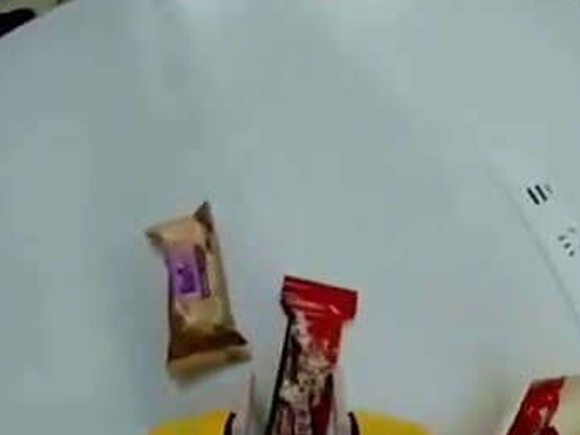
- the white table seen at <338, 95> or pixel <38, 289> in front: pixel <38, 289>
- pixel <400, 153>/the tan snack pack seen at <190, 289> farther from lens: pixel <400, 153>
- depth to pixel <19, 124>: 0.252 metres
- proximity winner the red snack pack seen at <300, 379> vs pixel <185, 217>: the red snack pack seen at <300, 379>
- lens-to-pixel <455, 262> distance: 0.191 metres
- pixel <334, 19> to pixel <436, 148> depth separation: 0.079 metres
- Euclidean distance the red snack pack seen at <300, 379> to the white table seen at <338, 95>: 0.194 metres
